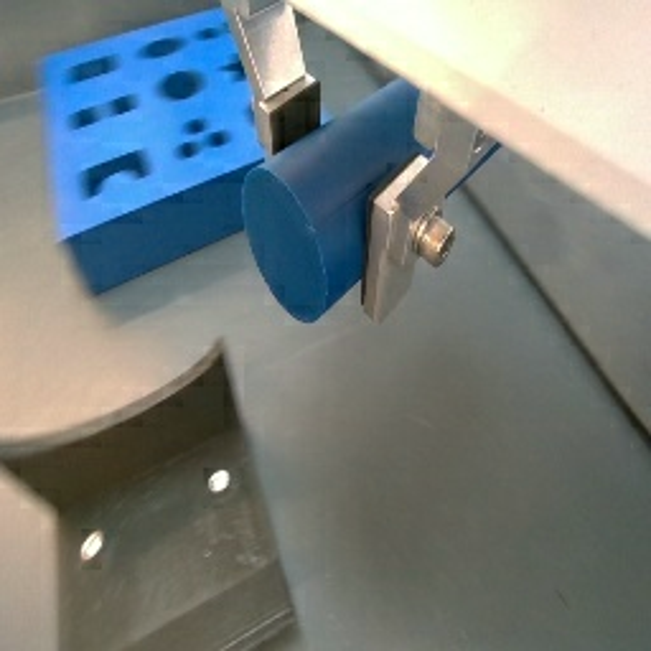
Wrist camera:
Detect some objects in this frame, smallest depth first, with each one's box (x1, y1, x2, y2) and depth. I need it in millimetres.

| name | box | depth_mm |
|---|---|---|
| gray metal bracket | [361, 94, 496, 323] | 107 |
| gray metal bracket | [224, 0, 320, 155] | 128 |
| gray metal bracket | [3, 346, 292, 651] | 234 |
| blue block with holes | [41, 10, 264, 292] | 343 |

